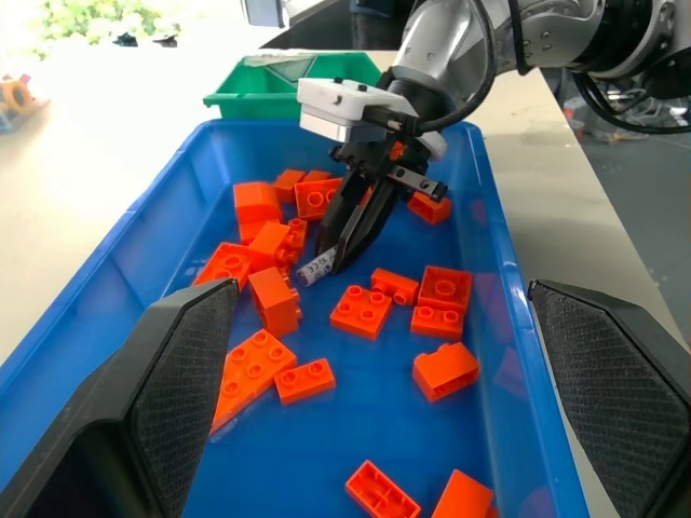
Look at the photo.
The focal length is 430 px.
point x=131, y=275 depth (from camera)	25.1cm
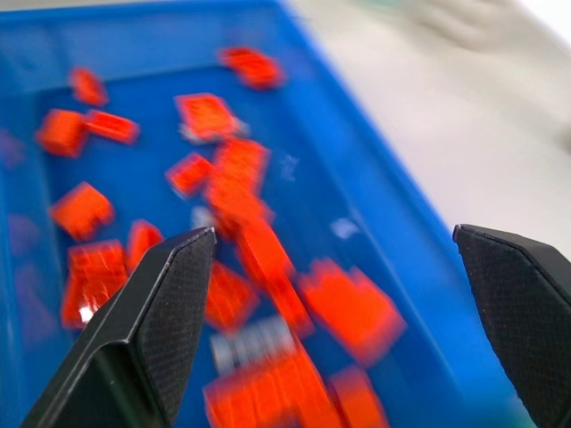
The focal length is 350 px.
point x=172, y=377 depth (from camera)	6.8cm
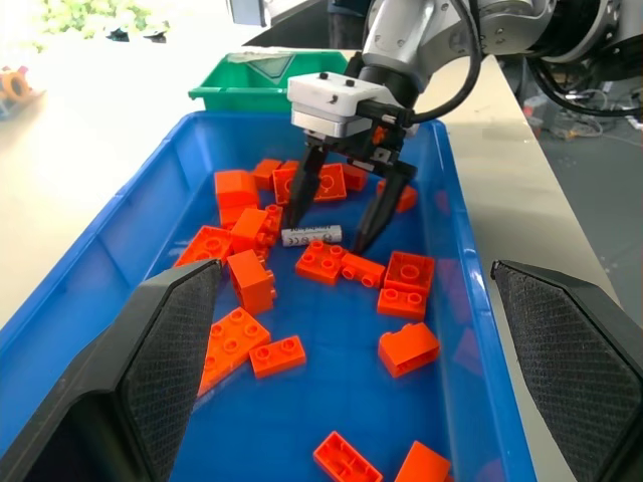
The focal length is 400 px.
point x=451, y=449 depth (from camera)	19.0cm
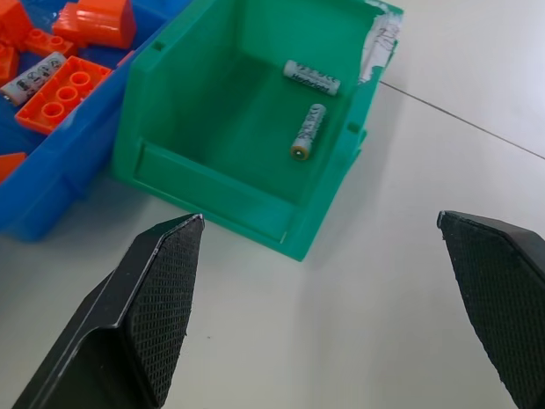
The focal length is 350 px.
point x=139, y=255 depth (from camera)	6.9cm
